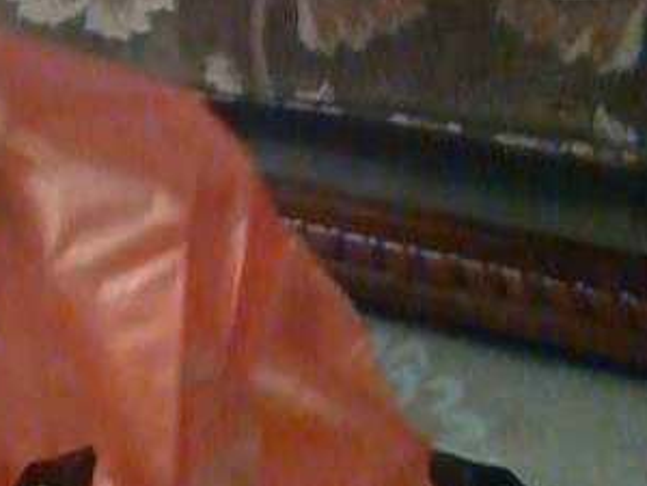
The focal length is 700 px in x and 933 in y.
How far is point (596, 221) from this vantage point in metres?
0.698

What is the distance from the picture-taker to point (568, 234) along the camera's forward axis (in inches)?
28.04

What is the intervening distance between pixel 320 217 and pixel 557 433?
293mm

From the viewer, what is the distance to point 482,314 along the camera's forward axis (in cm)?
74.9

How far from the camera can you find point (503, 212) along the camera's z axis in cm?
71.7

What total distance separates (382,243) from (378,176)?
0.180ft

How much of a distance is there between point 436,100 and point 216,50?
18.8 cm

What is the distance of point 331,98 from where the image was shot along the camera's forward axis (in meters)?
0.598

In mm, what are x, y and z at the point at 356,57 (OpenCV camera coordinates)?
(25, -114, 581)

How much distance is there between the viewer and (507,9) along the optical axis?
549 millimetres

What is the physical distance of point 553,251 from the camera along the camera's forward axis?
71.9cm

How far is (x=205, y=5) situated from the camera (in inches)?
23.40

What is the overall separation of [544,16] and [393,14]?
11.0 cm

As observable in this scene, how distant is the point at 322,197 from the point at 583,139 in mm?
271

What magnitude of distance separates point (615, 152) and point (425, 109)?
0.141 metres

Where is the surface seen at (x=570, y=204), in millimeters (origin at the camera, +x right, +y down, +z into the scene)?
(227, -27, 696)

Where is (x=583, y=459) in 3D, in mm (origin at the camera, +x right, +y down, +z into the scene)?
(253, 160, 739)

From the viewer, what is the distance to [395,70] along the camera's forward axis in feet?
1.896
